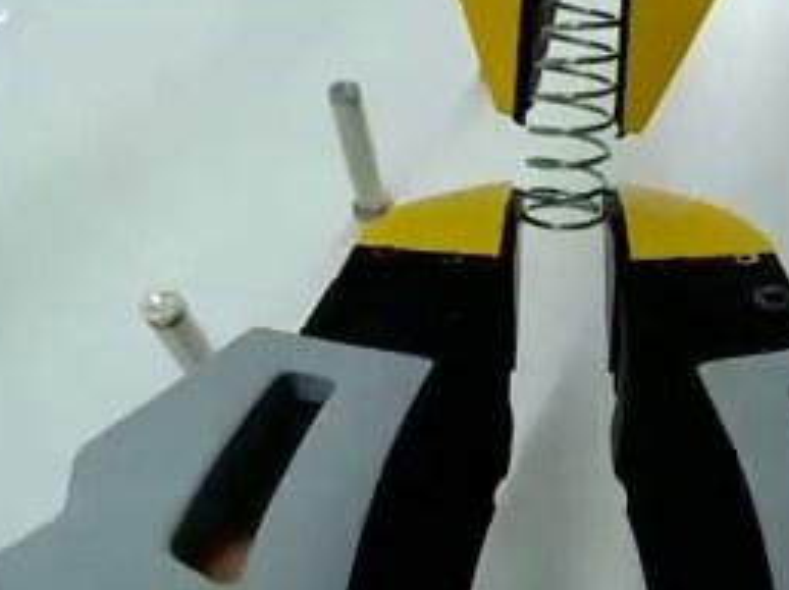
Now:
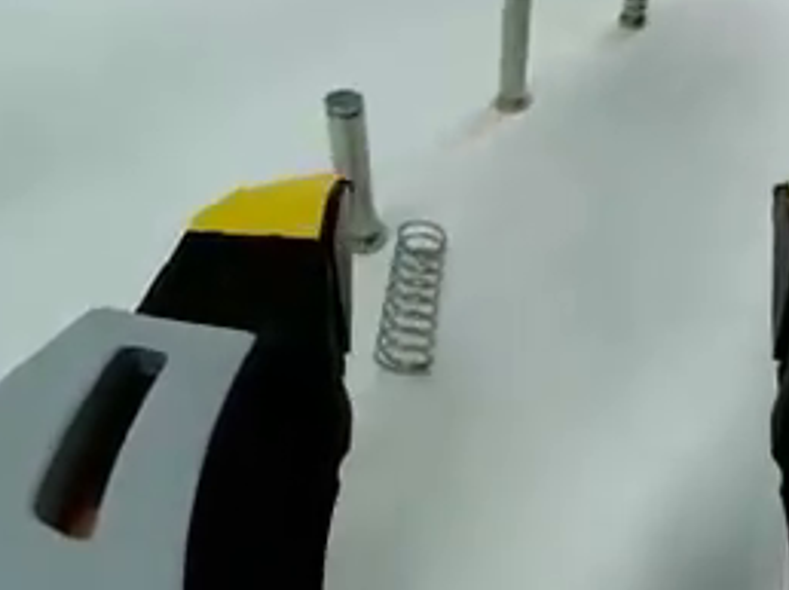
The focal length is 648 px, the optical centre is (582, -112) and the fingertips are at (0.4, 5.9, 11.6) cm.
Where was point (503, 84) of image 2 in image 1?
[358, 192]
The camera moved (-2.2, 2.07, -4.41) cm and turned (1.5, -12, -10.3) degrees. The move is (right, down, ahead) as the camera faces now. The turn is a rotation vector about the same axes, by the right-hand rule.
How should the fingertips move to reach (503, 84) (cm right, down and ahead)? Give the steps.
In image 1: (358, 192)
Lens distortion: too large to triangulate
Estimated depth ~ 26.9 cm
Right of the camera ~ -3.4 cm
Down from the camera ~ 8.4 cm
Offset = (right, down, depth) - fingertips = (-3.4, 8.4, 26.9) - (0.4, 5.9, 11.6) = (-3.8, 2.5, 15.3) cm
Would closing now pinch that exact spot? no
